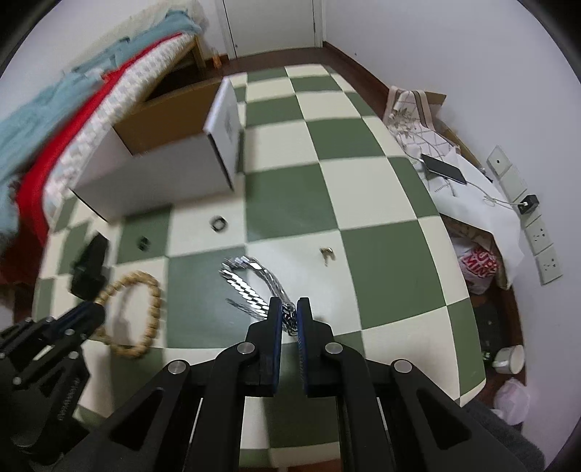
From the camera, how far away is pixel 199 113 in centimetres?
21.3

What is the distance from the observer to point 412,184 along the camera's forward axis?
18.4 centimetres

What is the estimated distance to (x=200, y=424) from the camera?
39 mm

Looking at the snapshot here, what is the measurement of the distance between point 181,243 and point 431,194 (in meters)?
0.536

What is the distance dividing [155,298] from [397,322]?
182 millimetres

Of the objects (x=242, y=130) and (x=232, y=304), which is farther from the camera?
(x=242, y=130)

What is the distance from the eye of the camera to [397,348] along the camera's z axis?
12.7 centimetres

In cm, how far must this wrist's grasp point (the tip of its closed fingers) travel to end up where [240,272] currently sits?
5.1

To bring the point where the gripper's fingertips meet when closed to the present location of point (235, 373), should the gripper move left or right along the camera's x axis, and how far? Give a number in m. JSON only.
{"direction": "left", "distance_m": 0.018}

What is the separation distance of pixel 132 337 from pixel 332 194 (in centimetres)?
20.9

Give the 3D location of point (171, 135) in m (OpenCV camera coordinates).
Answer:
(-0.150, -0.141, 0.231)

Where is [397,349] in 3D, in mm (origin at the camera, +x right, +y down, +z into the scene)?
(73, 69, 127)

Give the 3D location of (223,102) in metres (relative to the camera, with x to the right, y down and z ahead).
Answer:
(-0.057, -0.125, 0.159)

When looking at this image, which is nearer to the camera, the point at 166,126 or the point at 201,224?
the point at 201,224

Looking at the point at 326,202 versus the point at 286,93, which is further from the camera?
the point at 286,93

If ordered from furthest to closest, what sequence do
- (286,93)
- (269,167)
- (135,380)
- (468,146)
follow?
(468,146)
(286,93)
(269,167)
(135,380)

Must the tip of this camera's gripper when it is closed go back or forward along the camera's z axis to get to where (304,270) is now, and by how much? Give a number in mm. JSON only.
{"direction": "forward", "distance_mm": 28}

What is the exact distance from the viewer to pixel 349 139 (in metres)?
0.214

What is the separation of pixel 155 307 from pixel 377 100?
131.4cm

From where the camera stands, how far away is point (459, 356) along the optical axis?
117 mm

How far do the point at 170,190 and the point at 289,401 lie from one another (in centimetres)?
19.3

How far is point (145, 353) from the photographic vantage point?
0.136m

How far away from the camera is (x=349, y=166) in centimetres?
19.6

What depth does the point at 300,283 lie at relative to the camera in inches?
6.04

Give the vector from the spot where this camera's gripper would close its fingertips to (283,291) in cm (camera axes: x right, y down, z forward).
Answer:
(-0.5, -0.6, 2.1)

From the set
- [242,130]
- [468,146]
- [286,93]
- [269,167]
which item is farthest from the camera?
[468,146]

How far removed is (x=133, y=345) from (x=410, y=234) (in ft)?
0.807
